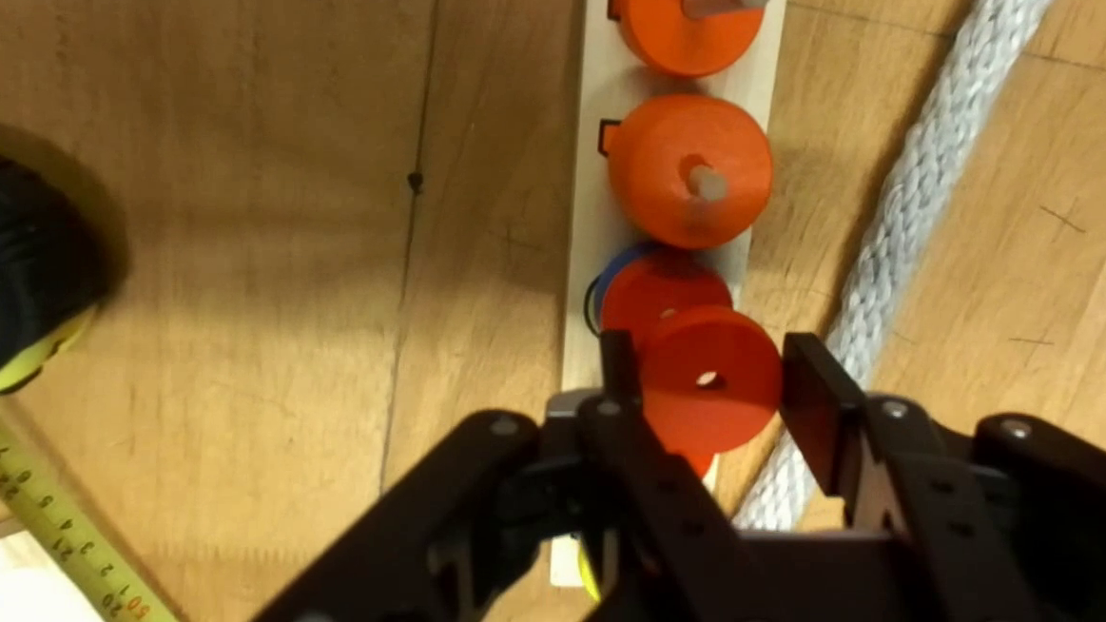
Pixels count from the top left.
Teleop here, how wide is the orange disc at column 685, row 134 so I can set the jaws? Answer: 4.1cm
